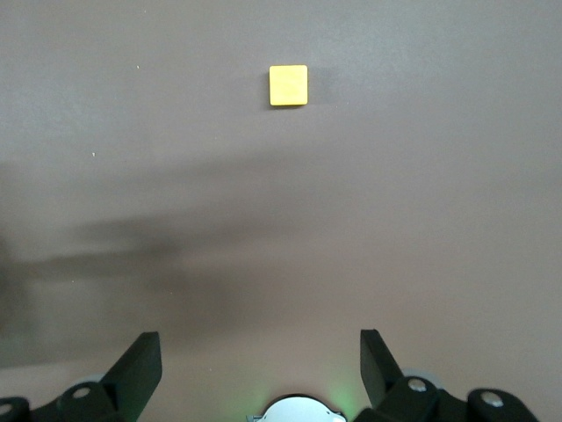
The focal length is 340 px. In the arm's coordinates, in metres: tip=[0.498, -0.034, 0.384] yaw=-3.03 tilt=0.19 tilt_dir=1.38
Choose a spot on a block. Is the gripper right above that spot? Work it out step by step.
Block: at (289, 85)
Spot straight below the gripper: (287, 178)
Gap right in the image ≈ 0.005 m
Gap up in the image ≈ 0.134 m
Image right, in the arm's axes = (cos(yaw), sin(yaw)) = (cos(-3.03), sin(-3.03)) = (-0.994, -0.111)
Image up, in the arm's axes = (-sin(yaw), cos(yaw)) = (0.111, -0.994)
Move = gap right · image right + gap up · image up = 0.005 · (-0.994, -0.111) + 0.134 · (0.111, -0.994) = (0.010, -0.134) m
New position = tip + move = (0.498, -0.034) + (0.010, -0.134) = (0.508, -0.168) m
Length of the move = √(0.010² + (-0.134)²) = 0.134 m
Lined up (within 0.02 m)? 0.134 ≥ 0.02, so no
